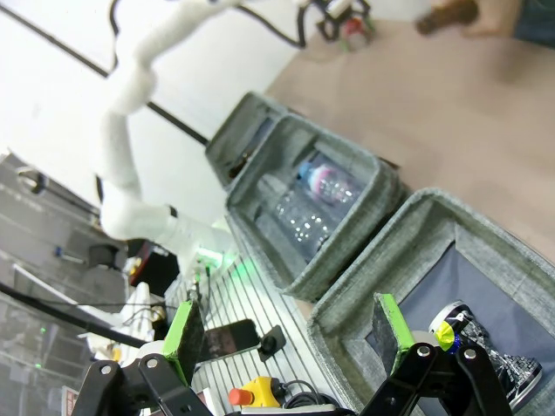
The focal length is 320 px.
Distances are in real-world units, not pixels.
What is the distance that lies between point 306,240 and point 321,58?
570 mm

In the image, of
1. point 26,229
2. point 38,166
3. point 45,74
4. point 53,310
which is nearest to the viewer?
point 53,310

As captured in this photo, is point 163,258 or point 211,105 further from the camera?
point 163,258

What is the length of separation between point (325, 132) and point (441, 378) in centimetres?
43.7

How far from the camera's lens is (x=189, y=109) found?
1.330 meters

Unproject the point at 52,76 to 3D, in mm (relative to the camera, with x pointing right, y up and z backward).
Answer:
(-1022, 606, -1102)

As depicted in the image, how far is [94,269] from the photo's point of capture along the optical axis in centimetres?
345.5

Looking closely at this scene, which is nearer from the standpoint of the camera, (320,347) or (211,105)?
(320,347)

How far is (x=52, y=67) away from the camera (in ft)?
3.533

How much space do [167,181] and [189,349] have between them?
1496 millimetres

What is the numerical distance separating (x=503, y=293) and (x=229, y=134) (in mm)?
794

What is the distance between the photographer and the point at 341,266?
0.405 metres

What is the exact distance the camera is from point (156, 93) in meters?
1.255

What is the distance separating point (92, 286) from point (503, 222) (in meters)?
4.214

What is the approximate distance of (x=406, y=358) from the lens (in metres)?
0.089

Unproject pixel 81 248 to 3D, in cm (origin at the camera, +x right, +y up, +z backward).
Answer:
(-233.6, -46.8, -327.4)

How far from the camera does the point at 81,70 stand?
1.129 metres

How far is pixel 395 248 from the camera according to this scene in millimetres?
343

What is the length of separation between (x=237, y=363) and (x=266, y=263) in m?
0.396

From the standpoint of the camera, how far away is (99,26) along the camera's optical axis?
1049 millimetres

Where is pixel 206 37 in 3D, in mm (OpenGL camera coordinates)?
(-301, 726, -1192)

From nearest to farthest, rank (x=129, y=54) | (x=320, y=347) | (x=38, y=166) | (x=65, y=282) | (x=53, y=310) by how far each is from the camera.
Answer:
1. (x=320, y=347)
2. (x=53, y=310)
3. (x=129, y=54)
4. (x=38, y=166)
5. (x=65, y=282)
